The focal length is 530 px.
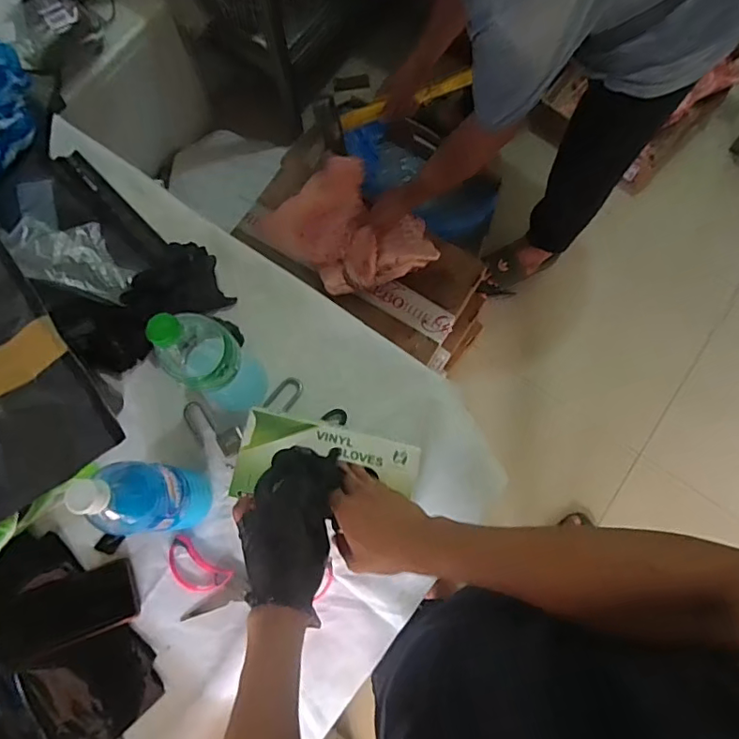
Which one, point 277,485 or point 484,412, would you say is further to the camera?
point 484,412

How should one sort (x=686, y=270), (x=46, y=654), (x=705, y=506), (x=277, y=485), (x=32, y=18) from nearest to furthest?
(x=277, y=485), (x=46, y=654), (x=32, y=18), (x=705, y=506), (x=686, y=270)

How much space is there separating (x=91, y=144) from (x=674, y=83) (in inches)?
37.29

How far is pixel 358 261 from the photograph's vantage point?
1158 mm

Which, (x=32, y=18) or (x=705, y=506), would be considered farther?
(x=705, y=506)

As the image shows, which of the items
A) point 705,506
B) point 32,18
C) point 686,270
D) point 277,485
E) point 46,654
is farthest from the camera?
point 686,270

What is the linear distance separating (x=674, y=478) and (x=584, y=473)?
0.773 feet

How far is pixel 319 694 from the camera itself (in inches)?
26.08

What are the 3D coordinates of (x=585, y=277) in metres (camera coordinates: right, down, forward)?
(0.656, -0.280, 1.605)

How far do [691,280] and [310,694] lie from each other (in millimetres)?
1538

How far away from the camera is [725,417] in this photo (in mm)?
1460

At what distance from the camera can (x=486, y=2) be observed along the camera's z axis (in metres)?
0.771

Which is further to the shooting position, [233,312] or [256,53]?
[256,53]

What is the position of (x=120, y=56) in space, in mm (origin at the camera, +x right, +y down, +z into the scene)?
(-603, -758, 1282)

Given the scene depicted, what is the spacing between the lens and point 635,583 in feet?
1.304

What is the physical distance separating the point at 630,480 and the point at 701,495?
179 millimetres

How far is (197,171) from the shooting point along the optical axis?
159.2 cm

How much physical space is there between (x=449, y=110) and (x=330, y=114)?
2.076 ft

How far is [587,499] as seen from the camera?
1.436 m

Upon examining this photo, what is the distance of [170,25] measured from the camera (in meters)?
1.354

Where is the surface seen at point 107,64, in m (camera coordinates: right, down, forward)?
(-0.624, -0.727, 1.261)

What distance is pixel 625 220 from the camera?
1.644 m

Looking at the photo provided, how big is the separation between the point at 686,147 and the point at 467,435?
1.488 meters
